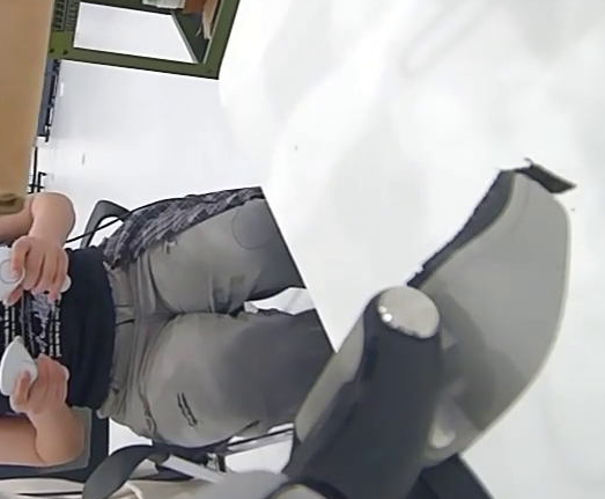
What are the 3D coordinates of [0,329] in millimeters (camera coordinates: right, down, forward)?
(-439, 129, 755)

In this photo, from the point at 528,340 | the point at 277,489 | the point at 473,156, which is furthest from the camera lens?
the point at 473,156

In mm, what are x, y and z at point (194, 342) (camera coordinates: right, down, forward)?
(-160, 136, 825)

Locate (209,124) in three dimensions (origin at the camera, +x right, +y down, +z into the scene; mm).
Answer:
(-366, -488, 2161)

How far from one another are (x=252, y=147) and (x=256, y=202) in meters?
0.267

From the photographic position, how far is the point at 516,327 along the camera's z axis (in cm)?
9.1

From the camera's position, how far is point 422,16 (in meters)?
0.328

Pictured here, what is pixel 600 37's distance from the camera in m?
0.244

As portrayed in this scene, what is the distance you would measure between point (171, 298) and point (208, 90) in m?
1.469

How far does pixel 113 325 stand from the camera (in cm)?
86.5

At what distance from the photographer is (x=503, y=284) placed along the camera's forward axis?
9.3cm

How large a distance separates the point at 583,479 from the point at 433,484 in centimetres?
20.3

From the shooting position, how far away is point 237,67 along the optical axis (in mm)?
571

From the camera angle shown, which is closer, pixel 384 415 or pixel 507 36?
pixel 384 415

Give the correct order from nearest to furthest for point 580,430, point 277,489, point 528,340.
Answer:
point 277,489, point 528,340, point 580,430

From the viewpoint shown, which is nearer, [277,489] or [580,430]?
[277,489]

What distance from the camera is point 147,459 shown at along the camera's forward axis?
91.0 centimetres

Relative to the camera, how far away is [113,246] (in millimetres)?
929

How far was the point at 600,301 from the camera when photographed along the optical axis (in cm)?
25.8

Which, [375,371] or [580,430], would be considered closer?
[375,371]

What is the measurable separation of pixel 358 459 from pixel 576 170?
222mm

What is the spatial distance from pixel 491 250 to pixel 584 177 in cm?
18.7

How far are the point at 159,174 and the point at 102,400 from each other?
1.849 metres
